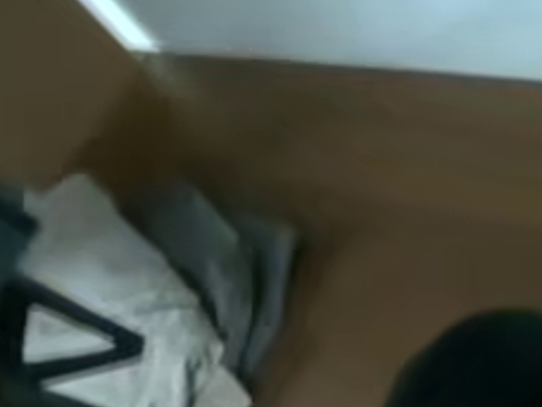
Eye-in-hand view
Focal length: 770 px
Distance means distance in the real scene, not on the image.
Distance between the spot at column 191, row 143 and the spot at column 117, row 289 please -> 0.275 m
Depth estimate for the spot at column 448, row 260, please. -> 0.630 m
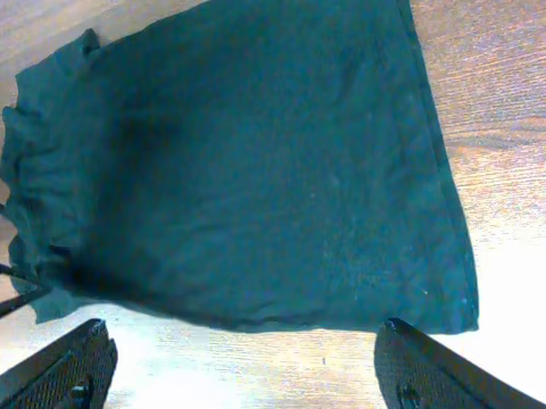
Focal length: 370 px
Distance between the spot at column 89, row 250 and the spot at column 173, row 222 please -> 0.129 m
Depth estimate for the spot at column 173, row 222, please. -> 0.415 m
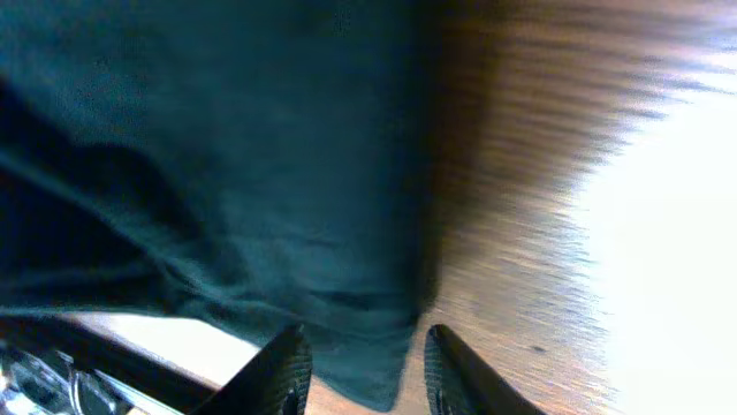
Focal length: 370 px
Distance between the spot at column 688, row 354 and the spot at column 290, row 200 please -> 0.091 m
Depth estimate for the spot at column 701, row 30, please. -> 0.045 m
